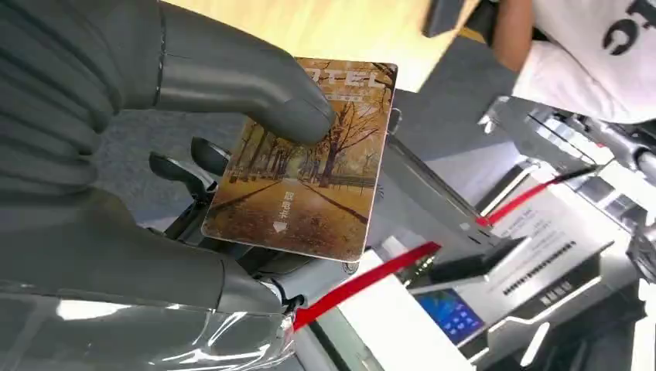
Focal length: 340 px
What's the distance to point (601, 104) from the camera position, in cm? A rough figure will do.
roughly 74 centimeters
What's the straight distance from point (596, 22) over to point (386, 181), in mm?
roughly 851 millimeters
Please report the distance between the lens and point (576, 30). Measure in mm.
roughly 710 millimeters
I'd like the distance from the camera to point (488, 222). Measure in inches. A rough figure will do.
roughly 70 inches
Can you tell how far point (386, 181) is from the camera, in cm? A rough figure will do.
roughly 141 centimeters
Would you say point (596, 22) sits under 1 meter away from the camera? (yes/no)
yes
